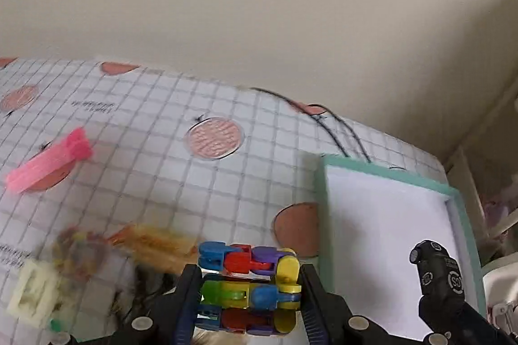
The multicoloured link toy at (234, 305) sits 9.8 cm from the camera.
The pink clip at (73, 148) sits 24.4 cm from the camera.
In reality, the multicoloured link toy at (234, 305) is 3.7 cm wide.
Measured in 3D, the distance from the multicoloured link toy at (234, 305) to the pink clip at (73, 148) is 24.6 cm.
